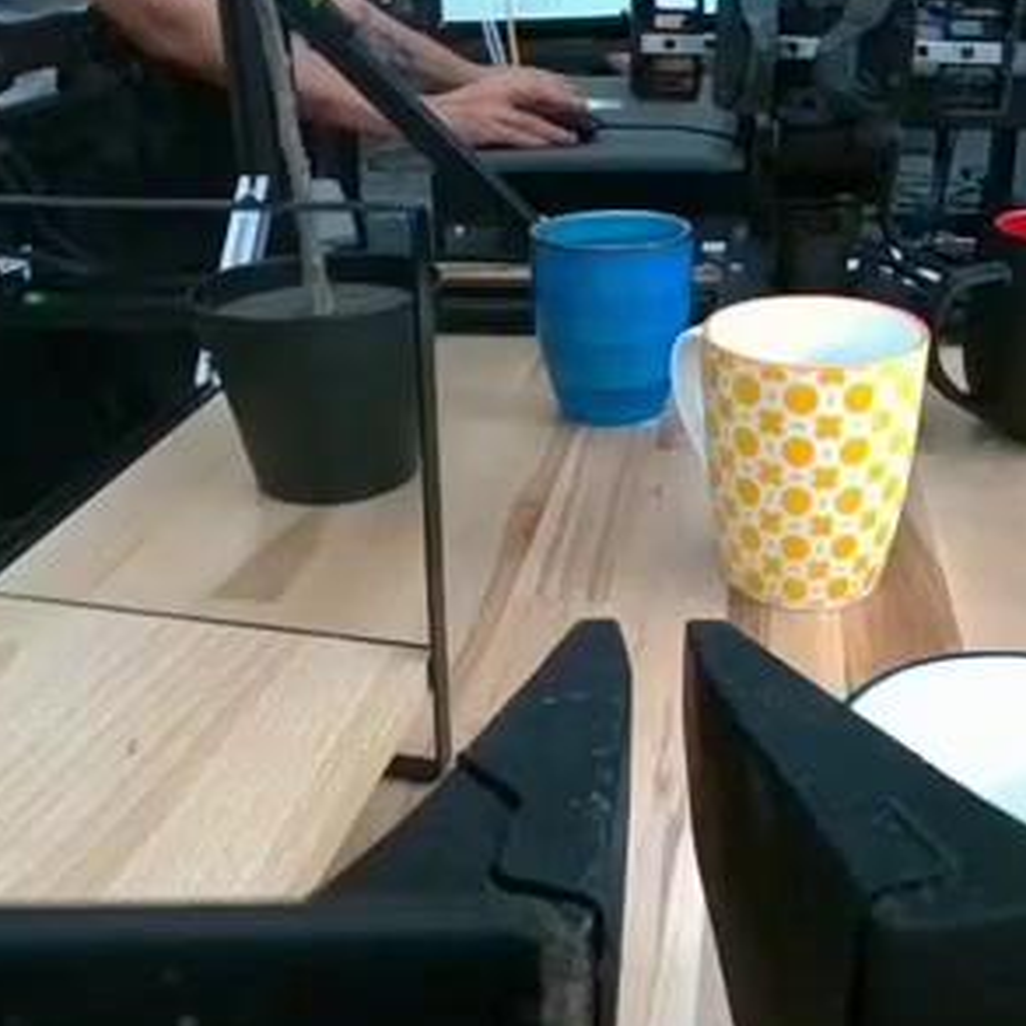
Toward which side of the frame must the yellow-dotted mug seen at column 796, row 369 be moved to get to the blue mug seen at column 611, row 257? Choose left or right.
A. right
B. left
B. left
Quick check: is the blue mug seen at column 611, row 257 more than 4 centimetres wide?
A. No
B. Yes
B. Yes
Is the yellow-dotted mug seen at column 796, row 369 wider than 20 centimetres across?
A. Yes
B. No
B. No
